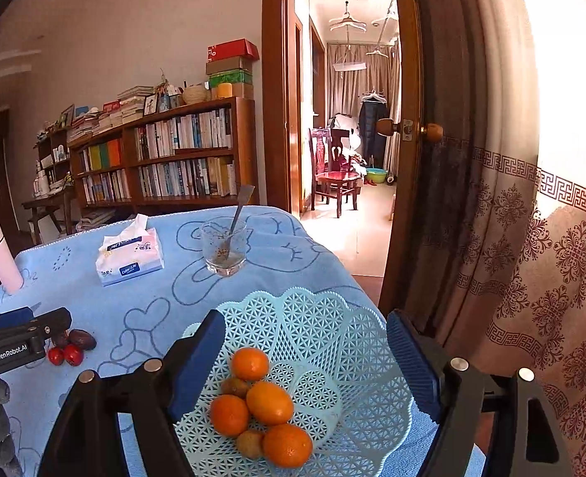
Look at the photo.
Input: is the surface at 518,283 further away than 20 cm from cam
Yes or no?
Output: Yes
Input: Camera-to-surface at 343,53 range? Tell me briefly.
Output: Looks like 386.2 cm.
Input: What depth does the camera see the surface at 144,243 at? Answer in a sentence.
Output: The camera is 39.2 cm from the surface at 144,243.
Input: What's the camera's distance to the surface at 370,306? Answer in a sentence.
Output: It's 28.7 cm away.
Input: camera distance: the surface at 269,77 less than the surface at 198,370? Yes or no?
Output: No
